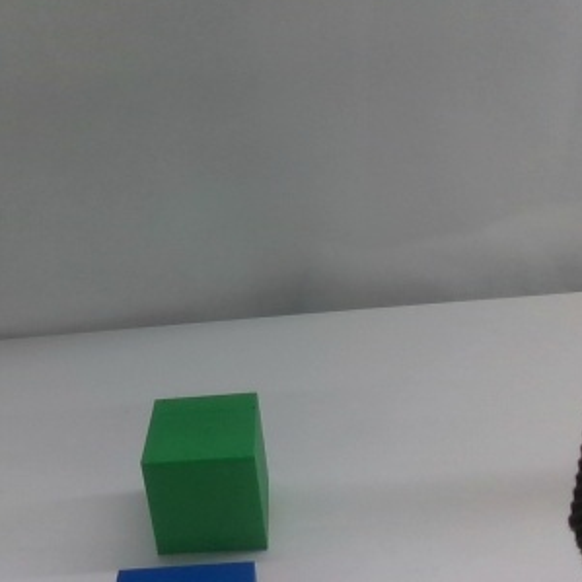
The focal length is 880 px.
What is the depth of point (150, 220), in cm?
59.6
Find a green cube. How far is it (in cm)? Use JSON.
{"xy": [205, 458], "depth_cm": 37.0}
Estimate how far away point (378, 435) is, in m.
0.460
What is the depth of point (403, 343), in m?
0.547
